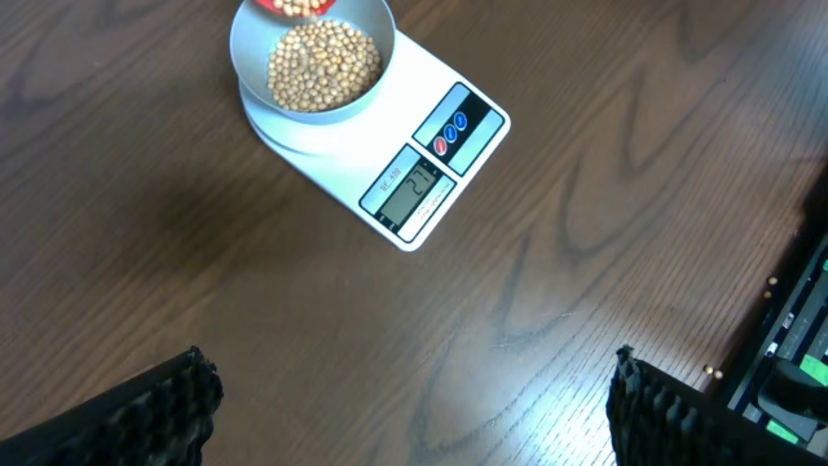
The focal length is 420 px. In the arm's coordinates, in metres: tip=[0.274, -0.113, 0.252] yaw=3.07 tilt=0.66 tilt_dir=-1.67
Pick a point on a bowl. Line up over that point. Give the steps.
Bowl: pixel (260, 27)
Going straight down, the gripper lands at: (408, 337)
Offset right in the image ≈ -0.118 m
Offset up in the image ≈ 0.234 m
Image right, in the arm's axes = (cos(yaw), sin(yaw)) = (cos(3.07), sin(3.07)) = (-0.997, 0.072)
Image up, in the arm's axes = (-sin(yaw), cos(yaw)) = (-0.072, -0.997)
Move = offset right * image right + offset up * image up = -0.118 * (-0.997, 0.072) + 0.234 * (-0.072, -0.997) = (0.101, -0.242) m
Target = tip + move = (0.274, -0.113) + (0.101, -0.242) = (0.375, -0.355) m
Distance to move = sqrt(0.101^2 + (-0.242)^2) = 0.262 m
Lined up already (within 0.02 m)? 0.262 >= 0.02, so no
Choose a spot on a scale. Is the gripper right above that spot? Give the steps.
Scale: pixel (395, 159)
Going straight down, the gripper lands at: (408, 337)
Offset right in the image ≈ -0.014 m
Offset up in the image ≈ 0.146 m
Image right, in the arm's axes = (cos(yaw), sin(yaw)) = (cos(3.07), sin(3.07)) = (-0.997, 0.072)
Image up, in the arm's axes = (-sin(yaw), cos(yaw)) = (-0.072, -0.997)
Move = offset right * image right + offset up * image up = -0.014 * (-0.997, 0.072) + 0.146 * (-0.072, -0.997) = (0.003, -0.147) m
Target = tip + move = (0.274, -0.113) + (0.003, -0.147) = (0.277, -0.260) m
Distance to move = sqrt(0.003^2 + (-0.147)^2) = 0.147 m
Lined up (within 0.02 m)? 0.147 >= 0.02, so no
